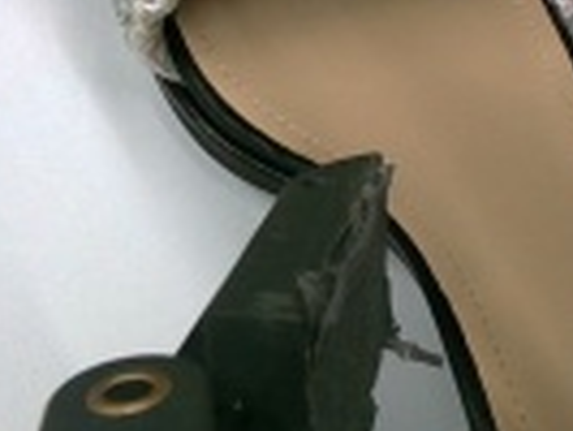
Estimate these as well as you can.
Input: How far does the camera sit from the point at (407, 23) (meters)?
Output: ~0.202 m
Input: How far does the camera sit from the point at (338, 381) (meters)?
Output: ~0.082 m
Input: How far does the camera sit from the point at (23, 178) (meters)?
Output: ~0.213 m
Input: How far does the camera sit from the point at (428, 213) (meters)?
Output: ~0.174 m
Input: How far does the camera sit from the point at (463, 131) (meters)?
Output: ~0.186 m
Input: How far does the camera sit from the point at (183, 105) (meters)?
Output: ~0.205 m
